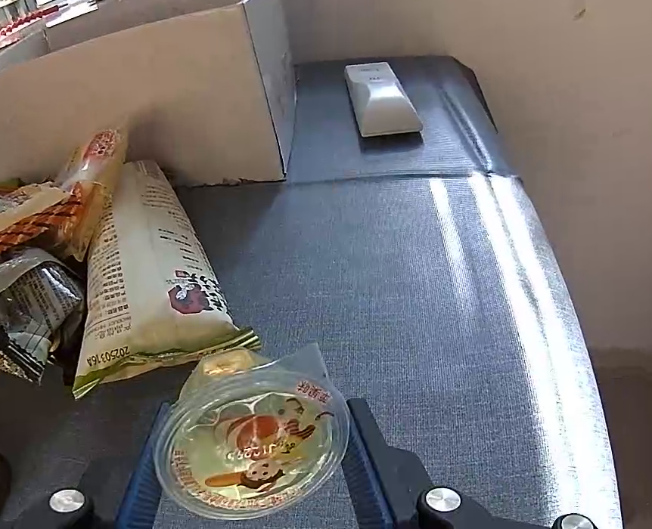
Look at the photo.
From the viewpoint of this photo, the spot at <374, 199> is 273 millimetres away.
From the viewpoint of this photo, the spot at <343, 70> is 449 millimetres away.
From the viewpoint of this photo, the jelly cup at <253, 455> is 101 millimetres away.
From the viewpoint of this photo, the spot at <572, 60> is 452 millimetres away.
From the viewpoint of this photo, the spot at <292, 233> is 259 millimetres away.
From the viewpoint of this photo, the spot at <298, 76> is 449 millimetres away.
